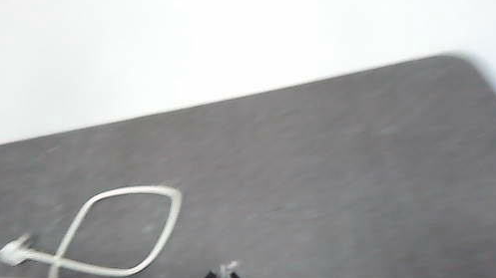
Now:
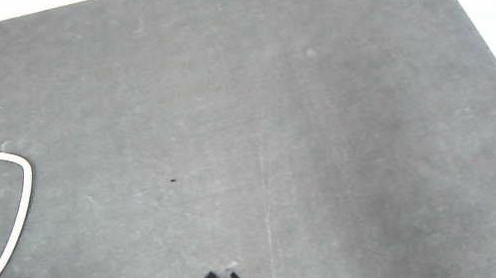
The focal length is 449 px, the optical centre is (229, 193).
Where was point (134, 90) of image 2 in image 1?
[253, 152]
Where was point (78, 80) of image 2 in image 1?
[214, 146]
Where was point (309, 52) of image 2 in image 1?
[384, 130]
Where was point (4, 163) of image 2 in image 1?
[160, 195]
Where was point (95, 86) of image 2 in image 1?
[226, 150]
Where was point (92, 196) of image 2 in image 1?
[218, 217]
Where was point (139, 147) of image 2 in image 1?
[253, 188]
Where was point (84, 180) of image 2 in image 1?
[213, 207]
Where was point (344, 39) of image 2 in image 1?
[412, 122]
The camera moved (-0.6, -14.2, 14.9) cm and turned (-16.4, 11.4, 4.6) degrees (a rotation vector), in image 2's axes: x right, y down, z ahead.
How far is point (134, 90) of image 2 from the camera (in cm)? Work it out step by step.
Match in image 1: (253, 152)
Lens distortion: small
Without the rotation = (253, 152) rotated by (16.4, -11.4, -4.6) degrees = (152, 15)
Disparity in y = 15 − 90 = -75 px
Pixels from centre = 15 − 193 = -178 px
Depth = (focal length × move down − pixels from centre × move ahead) ÷ disparity = (449 × (-14.2) − (-178) × 14.9) ÷ (-75) = (-6375.8 − (-2652.2)) ÷ (-75) = -3723.6 ÷ (-75) = 49.6 cm
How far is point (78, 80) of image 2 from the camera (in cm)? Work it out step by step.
Match in image 1: (214, 146)
Lens distortion: small
Without the rotation = (214, 146) rotated by (16.4, -11.4, -4.6) degrees = (108, 10)
Disparity in y = 10 − 80 = -70 px
Pixels from centre = 10 − 193 = -183 px
Depth = (focal length × move down − pixels from centre × move ahead) ÷ disparity = (449 × (-14.2) − (-183) × 14.9) ÷ (-70) = (-6375.8 − (-2726.7)) ÷ (-70) = -3649.1 ÷ (-70) = 52.1 cm
